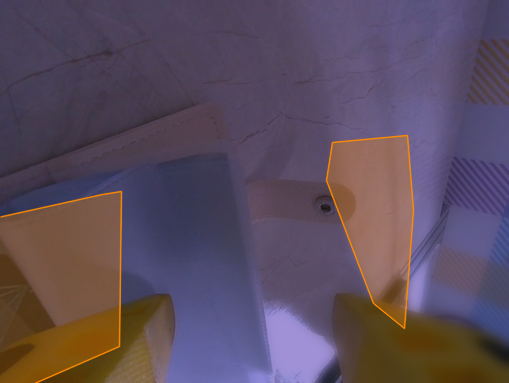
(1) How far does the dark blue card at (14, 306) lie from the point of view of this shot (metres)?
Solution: 0.078
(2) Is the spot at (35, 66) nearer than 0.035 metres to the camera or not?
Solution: no
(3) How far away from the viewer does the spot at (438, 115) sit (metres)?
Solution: 0.346
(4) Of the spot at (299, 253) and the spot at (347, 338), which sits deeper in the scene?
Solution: spot at (299, 253)
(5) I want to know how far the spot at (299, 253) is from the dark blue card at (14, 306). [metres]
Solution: 0.150
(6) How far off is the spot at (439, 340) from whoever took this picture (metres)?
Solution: 0.066
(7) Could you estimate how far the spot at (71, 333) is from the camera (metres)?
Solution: 0.067
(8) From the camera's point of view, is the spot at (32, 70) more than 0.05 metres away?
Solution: yes
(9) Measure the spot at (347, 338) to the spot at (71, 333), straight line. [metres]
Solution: 0.066
